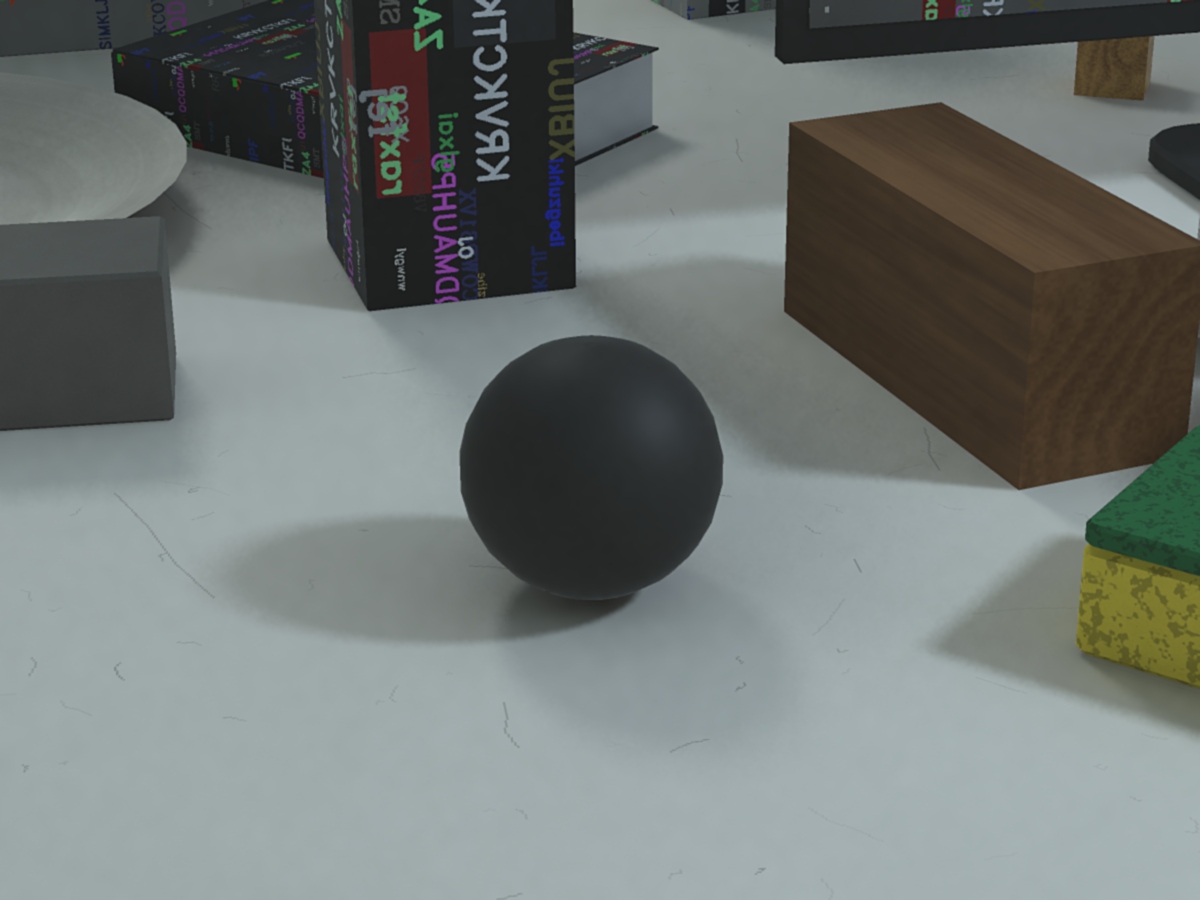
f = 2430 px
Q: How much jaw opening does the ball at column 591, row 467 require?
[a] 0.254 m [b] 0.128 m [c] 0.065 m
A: [c]
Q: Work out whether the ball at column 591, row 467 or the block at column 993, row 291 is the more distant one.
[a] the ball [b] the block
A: [b]
